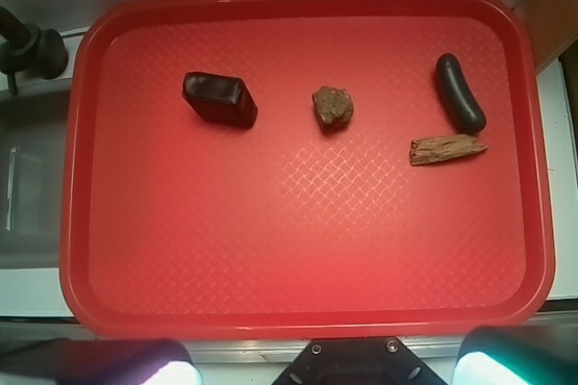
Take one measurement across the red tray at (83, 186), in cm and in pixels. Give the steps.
Real size: about 41.2 cm
Opposite edges: (64, 169), (545, 162)
Size in pixels = sqrt((545 - 64)^2 + (169 - 162)^2) = 481 px
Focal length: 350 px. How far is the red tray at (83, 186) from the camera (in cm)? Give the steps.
Depth = focal length * real size / size in pixels = 350 * 41.2 / 481 = 30.0 cm
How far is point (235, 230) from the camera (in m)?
0.29
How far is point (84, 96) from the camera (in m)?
0.29
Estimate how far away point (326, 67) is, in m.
0.31
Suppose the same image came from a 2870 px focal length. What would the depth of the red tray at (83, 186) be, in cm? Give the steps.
Depth = focal length * real size / size in pixels = 2870 * 41.2 / 481 = 245.8 cm
